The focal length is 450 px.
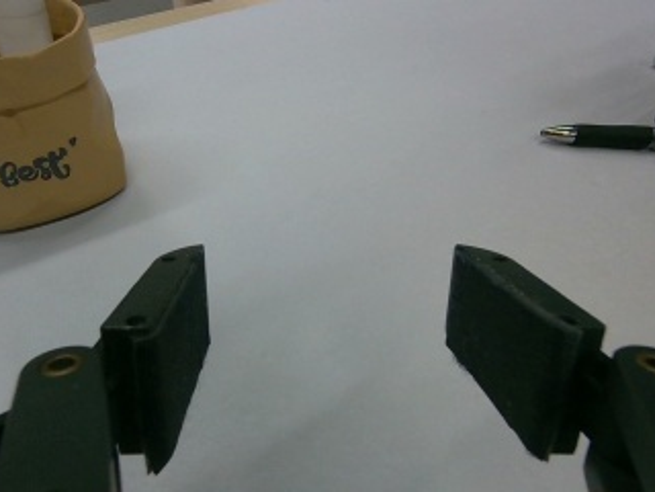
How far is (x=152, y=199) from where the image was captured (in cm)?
21.7

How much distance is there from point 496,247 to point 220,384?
0.443 ft

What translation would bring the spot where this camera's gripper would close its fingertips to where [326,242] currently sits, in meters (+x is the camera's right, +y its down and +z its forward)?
(-0.001, -0.009, 0.090)

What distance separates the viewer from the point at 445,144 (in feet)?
0.865

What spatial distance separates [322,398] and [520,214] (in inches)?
5.42

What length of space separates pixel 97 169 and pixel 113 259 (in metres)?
0.042

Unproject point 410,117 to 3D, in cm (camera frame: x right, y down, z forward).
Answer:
(5.1, -8.0, 28.2)

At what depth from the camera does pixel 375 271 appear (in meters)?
0.194

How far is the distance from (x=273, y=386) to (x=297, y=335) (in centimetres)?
2.3

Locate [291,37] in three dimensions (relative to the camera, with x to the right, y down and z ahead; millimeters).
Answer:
(-29, -167, 355)

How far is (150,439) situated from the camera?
7.0 centimetres

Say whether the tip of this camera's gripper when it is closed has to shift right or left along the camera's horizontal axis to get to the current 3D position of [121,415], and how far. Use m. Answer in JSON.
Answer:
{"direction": "left", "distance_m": 0.033}

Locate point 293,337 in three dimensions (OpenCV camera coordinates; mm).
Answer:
(-13, 35, 168)

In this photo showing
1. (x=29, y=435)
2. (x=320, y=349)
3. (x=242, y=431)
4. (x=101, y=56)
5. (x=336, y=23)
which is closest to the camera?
(x=29, y=435)

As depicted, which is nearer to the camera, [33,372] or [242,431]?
[33,372]

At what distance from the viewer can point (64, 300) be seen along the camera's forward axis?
0.172 meters

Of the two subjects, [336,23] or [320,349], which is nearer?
[320,349]

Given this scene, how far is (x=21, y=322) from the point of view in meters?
0.163

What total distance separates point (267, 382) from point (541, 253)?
0.135 m

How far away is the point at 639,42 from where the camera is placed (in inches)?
14.35

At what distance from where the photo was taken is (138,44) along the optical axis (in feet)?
1.121

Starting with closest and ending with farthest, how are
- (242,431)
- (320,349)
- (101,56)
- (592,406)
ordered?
(592,406)
(242,431)
(320,349)
(101,56)

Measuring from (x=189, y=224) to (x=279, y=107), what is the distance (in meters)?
0.116

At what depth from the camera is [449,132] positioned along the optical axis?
0.895 feet

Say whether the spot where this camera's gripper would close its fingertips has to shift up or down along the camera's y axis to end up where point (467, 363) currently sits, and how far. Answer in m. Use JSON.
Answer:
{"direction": "down", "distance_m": 0.017}

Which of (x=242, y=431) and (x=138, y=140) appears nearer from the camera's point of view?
(x=242, y=431)

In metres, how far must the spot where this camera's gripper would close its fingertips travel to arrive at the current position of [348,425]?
0.061
